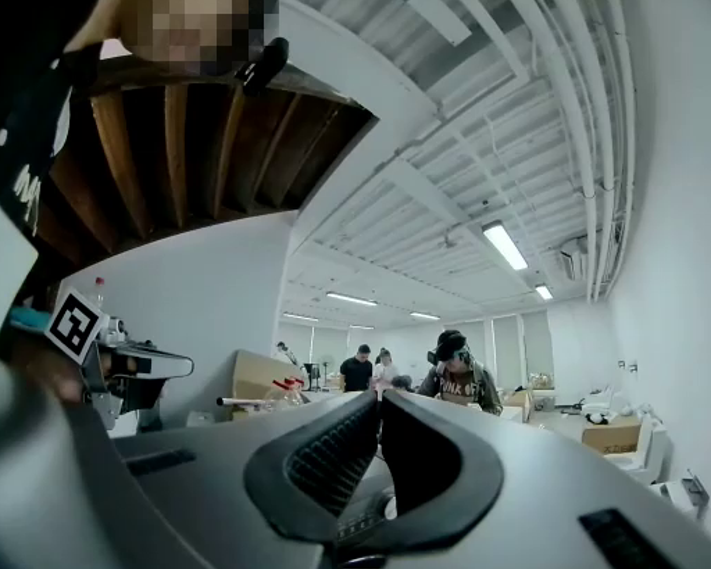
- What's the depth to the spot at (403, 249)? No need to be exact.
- About 2.8 meters
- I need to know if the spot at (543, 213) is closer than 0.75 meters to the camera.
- No
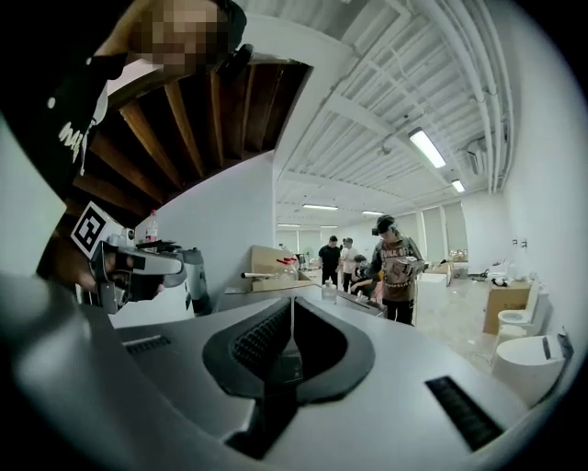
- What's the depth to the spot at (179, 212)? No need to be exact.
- About 1.3 meters
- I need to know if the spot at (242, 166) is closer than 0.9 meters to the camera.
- No
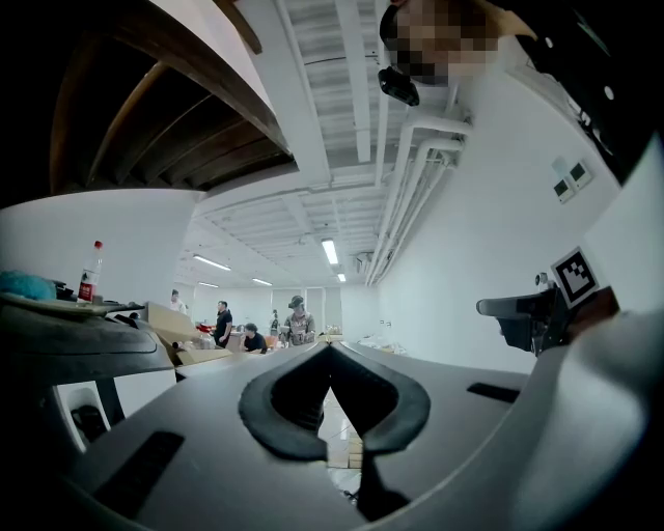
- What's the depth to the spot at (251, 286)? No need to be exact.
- About 4.9 meters
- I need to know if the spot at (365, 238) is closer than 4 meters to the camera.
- Yes
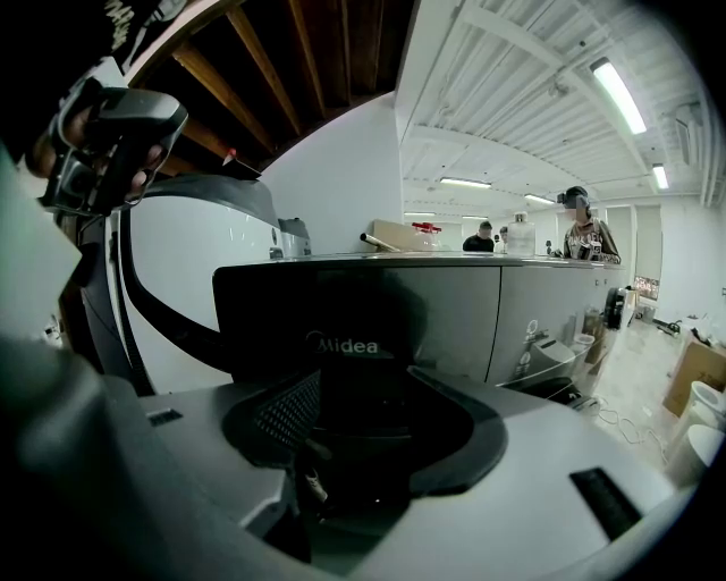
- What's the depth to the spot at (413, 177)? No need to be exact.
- About 3.5 meters
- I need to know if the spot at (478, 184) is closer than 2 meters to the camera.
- No
